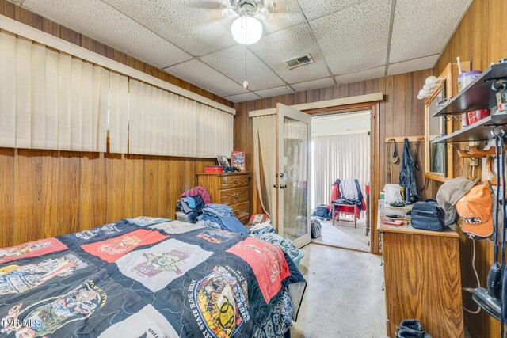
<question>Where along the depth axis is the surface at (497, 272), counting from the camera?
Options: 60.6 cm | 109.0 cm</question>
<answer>109.0 cm</answer>
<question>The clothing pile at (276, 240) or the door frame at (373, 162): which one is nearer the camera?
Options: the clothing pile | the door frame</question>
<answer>the clothing pile</answer>
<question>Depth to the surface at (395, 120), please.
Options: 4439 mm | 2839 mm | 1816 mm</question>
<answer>2839 mm</answer>
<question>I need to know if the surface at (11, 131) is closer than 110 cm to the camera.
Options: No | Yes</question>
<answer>No</answer>
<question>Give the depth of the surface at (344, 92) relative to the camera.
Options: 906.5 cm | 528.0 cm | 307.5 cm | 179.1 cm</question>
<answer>307.5 cm</answer>
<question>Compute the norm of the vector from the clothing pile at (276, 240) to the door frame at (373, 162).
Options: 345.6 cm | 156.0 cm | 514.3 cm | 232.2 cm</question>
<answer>156.0 cm</answer>
